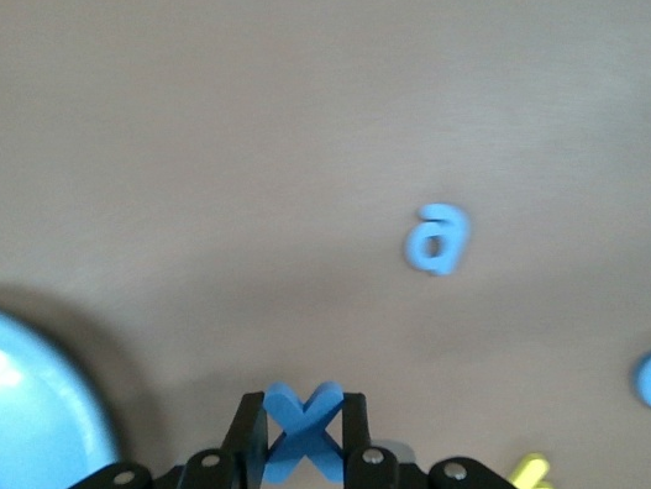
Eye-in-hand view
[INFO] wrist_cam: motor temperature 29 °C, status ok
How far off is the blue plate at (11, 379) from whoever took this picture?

approx. 24.9 centimetres

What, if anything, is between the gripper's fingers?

A blue letter X

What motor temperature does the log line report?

29 °C

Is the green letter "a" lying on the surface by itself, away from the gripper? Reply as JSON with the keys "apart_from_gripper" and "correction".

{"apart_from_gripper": true, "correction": "The letter \"a\" is blue, not green."}

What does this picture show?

A black gripper has a blue letter X between its fingers above a greyish-beige surface, with a blue letter "a", a round blue object, and parts of a yellow and another blue piece also in view.

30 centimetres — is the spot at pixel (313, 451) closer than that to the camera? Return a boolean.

true

